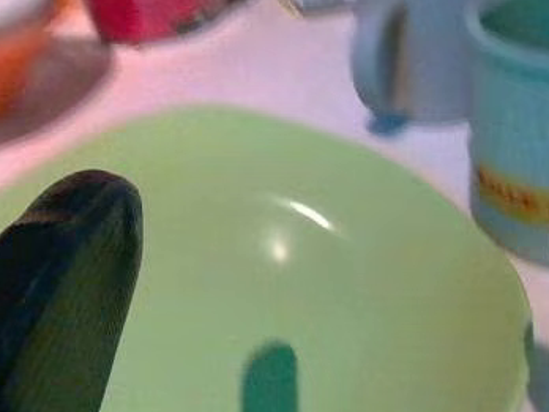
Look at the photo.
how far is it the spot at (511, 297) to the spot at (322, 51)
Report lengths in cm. 24.9 cm
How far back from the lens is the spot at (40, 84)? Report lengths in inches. 16.7 in
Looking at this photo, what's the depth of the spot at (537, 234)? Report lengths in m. 0.207 m
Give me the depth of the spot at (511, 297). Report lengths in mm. 189 mm
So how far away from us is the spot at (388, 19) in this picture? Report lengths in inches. 10.4 in
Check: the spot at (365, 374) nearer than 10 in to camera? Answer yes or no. yes
